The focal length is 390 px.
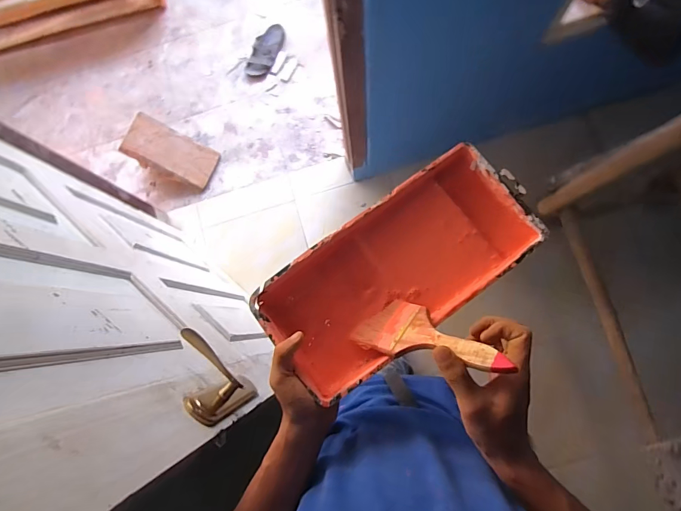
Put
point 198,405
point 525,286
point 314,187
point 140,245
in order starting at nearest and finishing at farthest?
1. point 198,405
2. point 140,245
3. point 525,286
4. point 314,187

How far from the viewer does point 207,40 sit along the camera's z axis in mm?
1730

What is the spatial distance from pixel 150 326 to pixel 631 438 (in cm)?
127.7

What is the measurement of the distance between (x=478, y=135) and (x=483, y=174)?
1.110 metres

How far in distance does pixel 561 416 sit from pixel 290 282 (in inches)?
48.26

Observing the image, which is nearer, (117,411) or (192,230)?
(117,411)

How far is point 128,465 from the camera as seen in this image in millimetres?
338

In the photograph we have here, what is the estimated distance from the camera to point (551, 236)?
1324 millimetres

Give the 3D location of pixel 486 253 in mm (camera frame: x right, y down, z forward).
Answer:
(176, -3, 472)

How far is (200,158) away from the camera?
1583 mm

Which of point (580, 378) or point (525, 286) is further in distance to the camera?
point (525, 286)

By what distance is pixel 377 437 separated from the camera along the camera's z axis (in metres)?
0.457

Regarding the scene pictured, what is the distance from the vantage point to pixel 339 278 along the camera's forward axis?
0.486 m

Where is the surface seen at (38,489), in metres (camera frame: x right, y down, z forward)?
(-0.204, 0.158, 0.265)

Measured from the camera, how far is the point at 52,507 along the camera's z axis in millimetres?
261

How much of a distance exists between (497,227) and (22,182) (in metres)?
0.842

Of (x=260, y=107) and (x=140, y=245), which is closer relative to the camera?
(x=140, y=245)

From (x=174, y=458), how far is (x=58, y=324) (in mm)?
211

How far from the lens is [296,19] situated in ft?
5.548

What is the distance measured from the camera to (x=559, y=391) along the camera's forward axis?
4.244 ft

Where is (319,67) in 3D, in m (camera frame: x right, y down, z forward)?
(-0.090, -0.793, 1.655)

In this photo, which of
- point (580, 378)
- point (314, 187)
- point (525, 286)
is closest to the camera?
point (580, 378)

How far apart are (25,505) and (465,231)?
0.462 m
